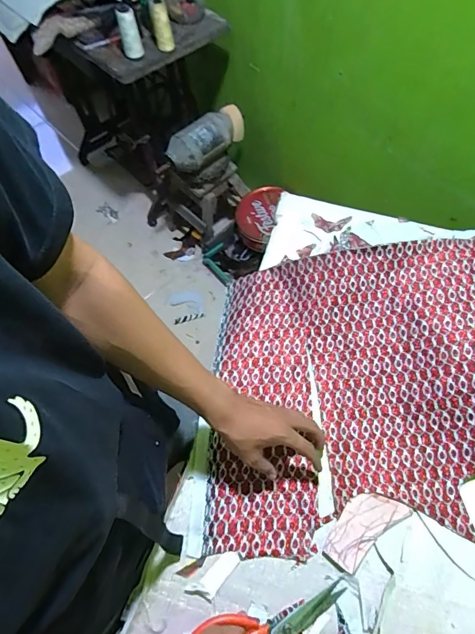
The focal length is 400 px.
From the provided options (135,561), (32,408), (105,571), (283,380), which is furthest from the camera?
(283,380)

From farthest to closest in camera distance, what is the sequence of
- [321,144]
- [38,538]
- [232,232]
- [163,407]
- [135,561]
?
[232,232] → [321,144] → [163,407] → [135,561] → [38,538]

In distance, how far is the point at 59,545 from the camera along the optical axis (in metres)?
0.314

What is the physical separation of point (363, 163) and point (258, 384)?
78.1 cm

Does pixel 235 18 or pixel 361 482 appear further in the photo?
pixel 235 18

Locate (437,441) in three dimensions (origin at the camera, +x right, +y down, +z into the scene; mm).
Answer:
(296, 182, 565)

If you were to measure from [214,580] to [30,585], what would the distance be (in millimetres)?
293

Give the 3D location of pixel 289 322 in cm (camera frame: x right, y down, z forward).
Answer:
(9.2, 0.9, 67.8)

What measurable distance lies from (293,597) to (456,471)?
0.279m

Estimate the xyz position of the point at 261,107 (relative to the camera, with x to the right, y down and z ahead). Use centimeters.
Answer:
(8.6, -70.2, 130.9)

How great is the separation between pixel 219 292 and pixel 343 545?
3.801 ft

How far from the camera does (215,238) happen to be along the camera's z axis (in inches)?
65.50

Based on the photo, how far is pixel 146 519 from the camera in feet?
1.457

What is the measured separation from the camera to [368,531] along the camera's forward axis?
53.6 centimetres

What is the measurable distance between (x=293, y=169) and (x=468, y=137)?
58.7cm

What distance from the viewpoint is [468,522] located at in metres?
0.526

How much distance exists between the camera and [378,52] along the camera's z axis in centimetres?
89.3

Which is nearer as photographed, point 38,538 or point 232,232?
point 38,538

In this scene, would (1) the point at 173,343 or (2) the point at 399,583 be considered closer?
(1) the point at 173,343

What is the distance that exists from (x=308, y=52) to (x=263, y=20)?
0.611 feet

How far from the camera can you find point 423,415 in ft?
1.899

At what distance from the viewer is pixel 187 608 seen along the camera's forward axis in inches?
20.69

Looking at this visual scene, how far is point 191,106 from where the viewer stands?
4.780 ft
